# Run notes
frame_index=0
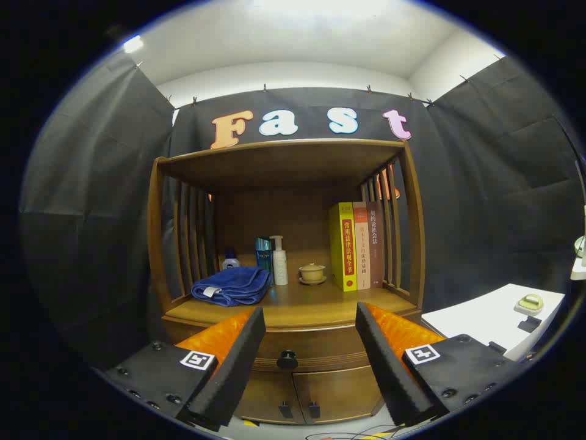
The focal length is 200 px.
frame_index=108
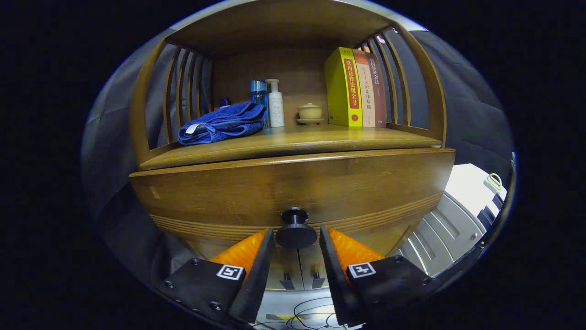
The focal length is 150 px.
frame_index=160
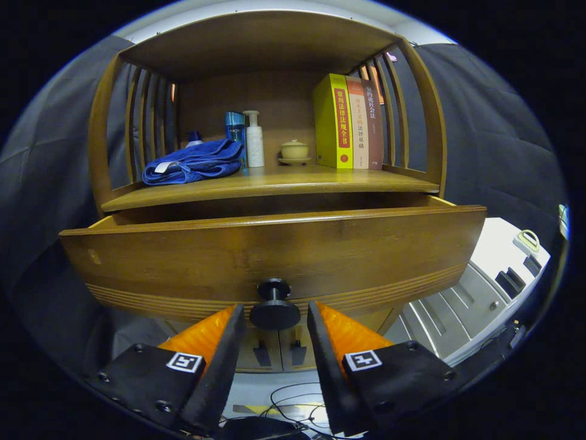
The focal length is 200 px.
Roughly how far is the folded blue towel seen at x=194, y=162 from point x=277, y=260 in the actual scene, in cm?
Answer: 30.1 centimeters
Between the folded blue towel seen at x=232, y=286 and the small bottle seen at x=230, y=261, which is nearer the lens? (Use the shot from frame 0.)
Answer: the folded blue towel
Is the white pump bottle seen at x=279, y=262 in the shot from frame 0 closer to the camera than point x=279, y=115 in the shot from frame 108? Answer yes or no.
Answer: no
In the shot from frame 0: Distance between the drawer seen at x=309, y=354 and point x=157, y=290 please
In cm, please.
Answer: 39.5 centimeters
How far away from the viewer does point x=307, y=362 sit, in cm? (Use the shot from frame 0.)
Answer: 33.8 centimeters
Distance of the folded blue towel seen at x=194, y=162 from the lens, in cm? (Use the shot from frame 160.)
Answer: 33.5 centimeters
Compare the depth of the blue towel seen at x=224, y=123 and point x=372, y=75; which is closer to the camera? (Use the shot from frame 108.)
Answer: the blue towel seen at x=224, y=123
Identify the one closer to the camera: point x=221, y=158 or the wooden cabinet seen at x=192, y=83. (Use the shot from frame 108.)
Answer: point x=221, y=158
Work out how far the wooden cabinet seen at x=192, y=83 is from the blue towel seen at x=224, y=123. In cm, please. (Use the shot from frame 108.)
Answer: 29.6 centimeters
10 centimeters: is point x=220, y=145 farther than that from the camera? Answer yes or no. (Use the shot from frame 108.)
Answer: yes
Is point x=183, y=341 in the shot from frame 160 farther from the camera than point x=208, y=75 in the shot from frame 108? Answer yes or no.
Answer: no
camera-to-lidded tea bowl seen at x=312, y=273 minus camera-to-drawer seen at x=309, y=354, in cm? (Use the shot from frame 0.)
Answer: 31.5 centimeters
